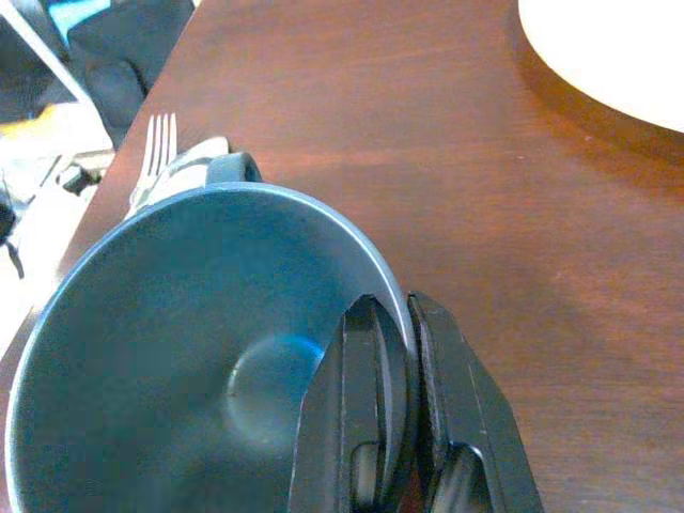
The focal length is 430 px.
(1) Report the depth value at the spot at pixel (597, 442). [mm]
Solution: I'd estimate 143 mm.
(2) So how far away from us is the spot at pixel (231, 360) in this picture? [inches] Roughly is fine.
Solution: Maybe 6 in.
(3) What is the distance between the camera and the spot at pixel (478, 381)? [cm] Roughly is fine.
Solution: That's 7 cm.
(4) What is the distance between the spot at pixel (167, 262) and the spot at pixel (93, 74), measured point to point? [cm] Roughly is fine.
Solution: 93 cm or so.
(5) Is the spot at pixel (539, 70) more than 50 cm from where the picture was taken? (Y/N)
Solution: N
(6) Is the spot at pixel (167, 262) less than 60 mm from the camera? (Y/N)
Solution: N
